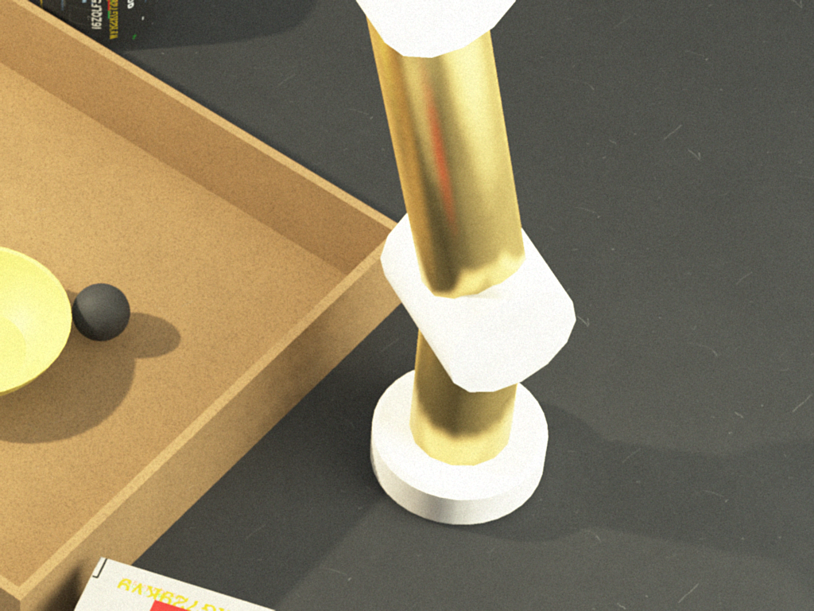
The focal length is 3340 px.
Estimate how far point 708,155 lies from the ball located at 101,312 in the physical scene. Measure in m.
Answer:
0.48 m
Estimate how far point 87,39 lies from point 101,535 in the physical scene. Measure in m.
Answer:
0.43 m
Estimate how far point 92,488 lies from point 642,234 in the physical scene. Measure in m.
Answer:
0.45 m
